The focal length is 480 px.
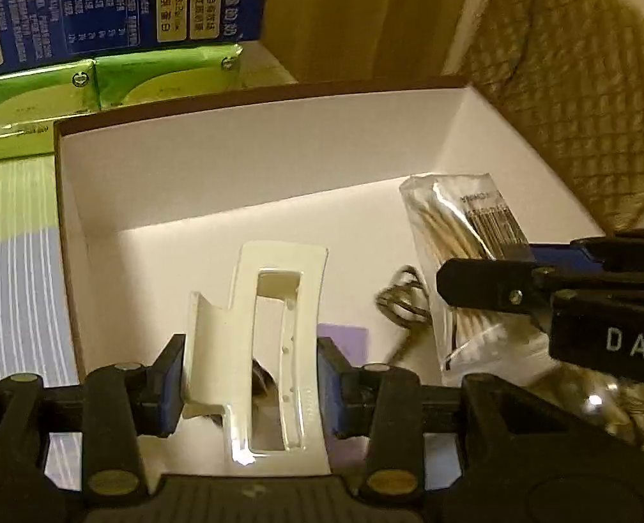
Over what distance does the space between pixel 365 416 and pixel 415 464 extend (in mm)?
33

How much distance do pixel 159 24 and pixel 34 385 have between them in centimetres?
34.7

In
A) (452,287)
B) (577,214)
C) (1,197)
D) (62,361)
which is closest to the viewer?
(452,287)

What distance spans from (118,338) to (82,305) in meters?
0.09

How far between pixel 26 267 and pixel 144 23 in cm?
21.9

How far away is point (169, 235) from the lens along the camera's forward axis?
1.180ft

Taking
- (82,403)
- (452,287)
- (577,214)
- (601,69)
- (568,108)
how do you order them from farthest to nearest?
(568,108)
(601,69)
(577,214)
(452,287)
(82,403)

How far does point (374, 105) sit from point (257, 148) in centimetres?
9.9

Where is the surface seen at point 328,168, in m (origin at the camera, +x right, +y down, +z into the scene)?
(0.006, -0.078, 0.396)

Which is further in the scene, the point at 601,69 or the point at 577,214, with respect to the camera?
the point at 601,69

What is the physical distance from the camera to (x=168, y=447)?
0.856 ft

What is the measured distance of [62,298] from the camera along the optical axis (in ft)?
1.01

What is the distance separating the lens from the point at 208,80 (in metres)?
0.39

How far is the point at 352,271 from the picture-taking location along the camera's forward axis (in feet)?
1.23

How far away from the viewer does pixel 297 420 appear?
13.8 centimetres

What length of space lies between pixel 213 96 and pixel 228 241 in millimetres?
118

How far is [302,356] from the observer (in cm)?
14.3

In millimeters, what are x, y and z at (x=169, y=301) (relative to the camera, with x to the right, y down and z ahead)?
(-107, 29, 325)

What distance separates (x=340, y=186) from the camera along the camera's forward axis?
1.387 feet

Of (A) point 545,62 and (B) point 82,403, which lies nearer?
(B) point 82,403

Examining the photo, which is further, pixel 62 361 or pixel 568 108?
pixel 568 108

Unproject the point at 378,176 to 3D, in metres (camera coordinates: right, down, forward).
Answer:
(0.053, -0.078, 0.435)

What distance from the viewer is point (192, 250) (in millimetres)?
355
